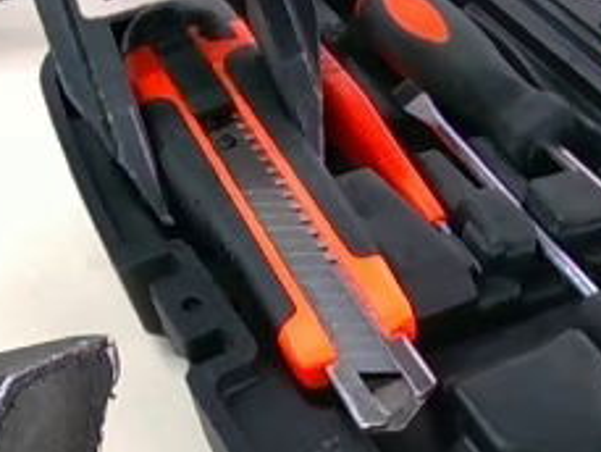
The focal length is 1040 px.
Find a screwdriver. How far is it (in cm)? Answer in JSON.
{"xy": [250, 182], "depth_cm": 25.4}
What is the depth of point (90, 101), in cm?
25.6
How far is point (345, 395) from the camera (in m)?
0.213
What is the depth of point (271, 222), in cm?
24.5
